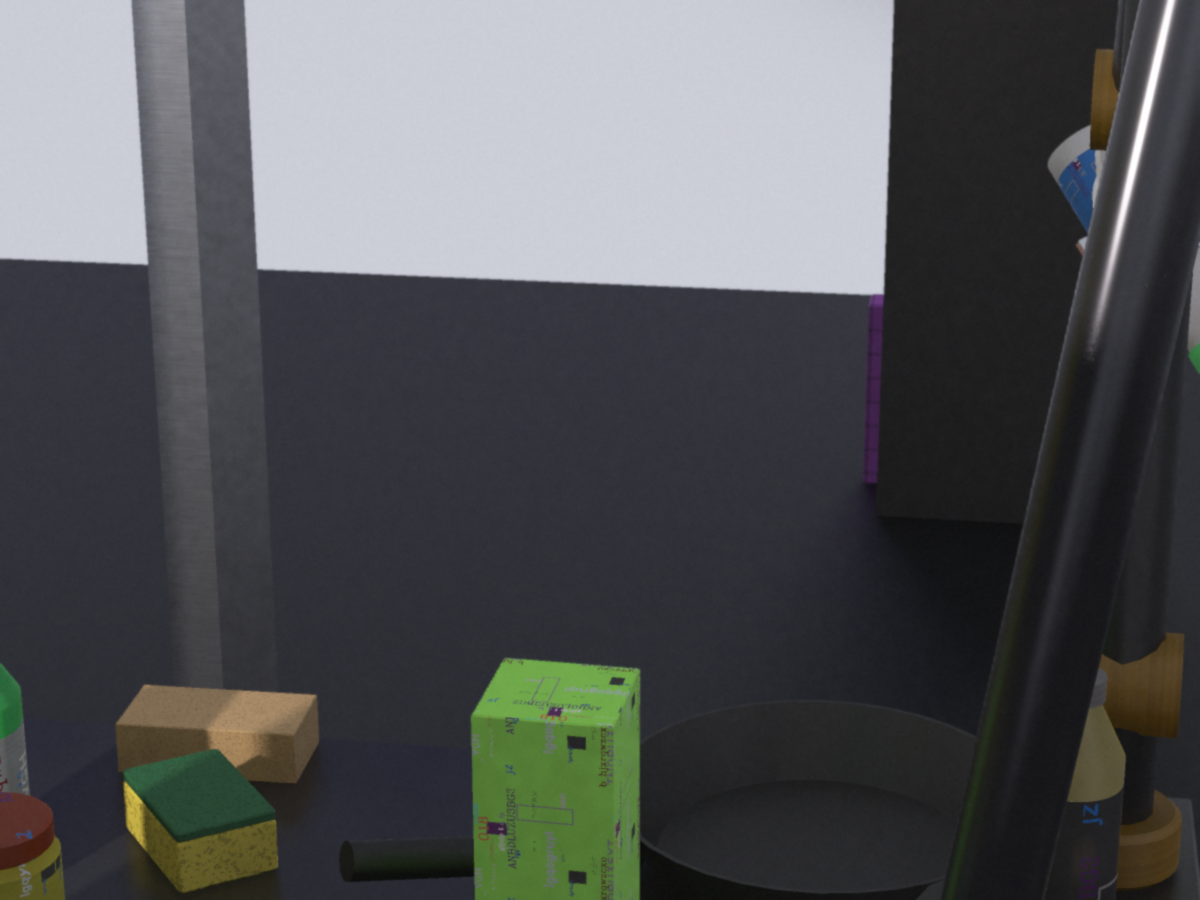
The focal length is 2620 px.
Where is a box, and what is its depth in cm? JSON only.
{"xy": [224, 725], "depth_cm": 160.5}
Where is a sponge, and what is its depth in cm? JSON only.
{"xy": [200, 820], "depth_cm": 147.9}
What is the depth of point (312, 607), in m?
4.223
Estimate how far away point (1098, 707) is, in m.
1.387
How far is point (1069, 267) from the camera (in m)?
4.388
